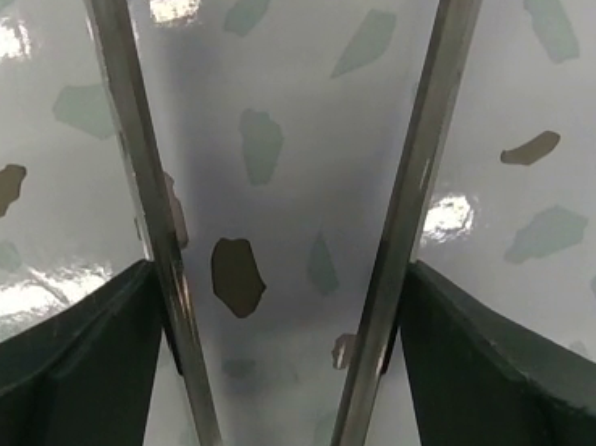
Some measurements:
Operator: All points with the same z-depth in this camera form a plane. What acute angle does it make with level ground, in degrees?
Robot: 18
